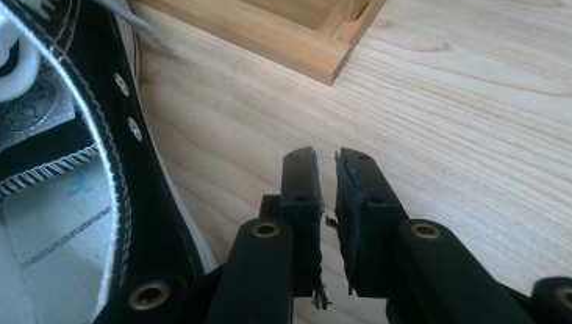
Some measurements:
Which is at a greater distance from the camera, the black-and-white sneaker at pixel <55, 132> or the three-tier bamboo shoe rack at pixel <274, 28>? Format: JSON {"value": "three-tier bamboo shoe rack"}
Find the distance between the black-and-white sneaker at pixel <55, 132> and the three-tier bamboo shoe rack at pixel <274, 28>. Give it in centimeters. Format: JSON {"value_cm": 10.7}
Tell me which of the spot at <405, 0> and the spot at <33, 25> is more distant from the lens. Format: JSON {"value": "spot at <405, 0>"}
camera to the spot at <141, 229> distance pls
Give it in centimeters. Format: JSON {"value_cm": 7.5}
